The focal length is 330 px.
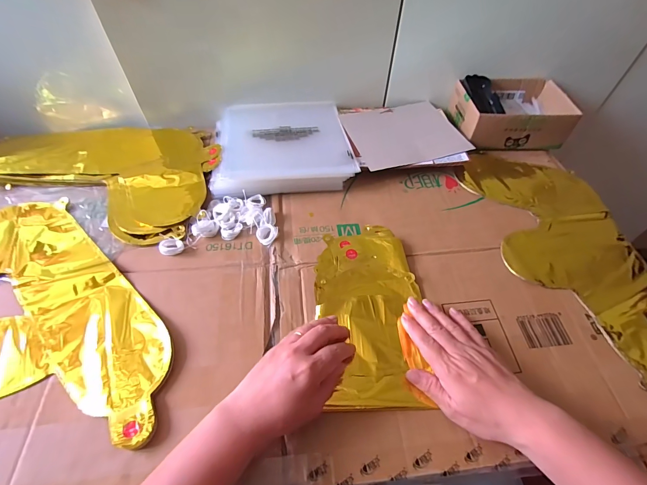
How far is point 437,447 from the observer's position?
13.15 inches

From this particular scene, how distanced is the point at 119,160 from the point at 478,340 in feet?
2.210

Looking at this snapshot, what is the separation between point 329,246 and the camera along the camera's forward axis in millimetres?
460

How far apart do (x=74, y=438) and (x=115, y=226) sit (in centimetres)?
26.8

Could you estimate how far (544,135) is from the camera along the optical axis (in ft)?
1.955

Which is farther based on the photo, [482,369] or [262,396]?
[482,369]

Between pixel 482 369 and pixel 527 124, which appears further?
pixel 527 124

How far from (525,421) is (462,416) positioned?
0.053 m

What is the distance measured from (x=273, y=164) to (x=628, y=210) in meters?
1.314

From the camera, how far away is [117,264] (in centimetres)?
44.7

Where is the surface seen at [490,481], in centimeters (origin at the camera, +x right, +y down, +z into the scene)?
(20.6, 29.5, 41.1)

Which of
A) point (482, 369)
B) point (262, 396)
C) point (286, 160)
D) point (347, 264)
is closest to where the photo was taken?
point (262, 396)

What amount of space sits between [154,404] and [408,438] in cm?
26.0

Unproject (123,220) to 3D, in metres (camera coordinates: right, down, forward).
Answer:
(-0.291, -0.032, 0.486)

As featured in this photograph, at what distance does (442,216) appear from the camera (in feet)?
1.694

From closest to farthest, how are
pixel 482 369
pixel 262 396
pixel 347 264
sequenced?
pixel 262 396 < pixel 482 369 < pixel 347 264

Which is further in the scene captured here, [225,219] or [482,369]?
[225,219]

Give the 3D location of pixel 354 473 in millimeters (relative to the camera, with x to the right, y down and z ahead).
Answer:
(30, 222, 320)

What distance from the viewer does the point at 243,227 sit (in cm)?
48.2

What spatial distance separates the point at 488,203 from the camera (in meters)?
0.528

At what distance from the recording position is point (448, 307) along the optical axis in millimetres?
419

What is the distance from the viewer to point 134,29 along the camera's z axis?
52.9 cm

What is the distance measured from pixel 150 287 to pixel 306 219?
229 millimetres
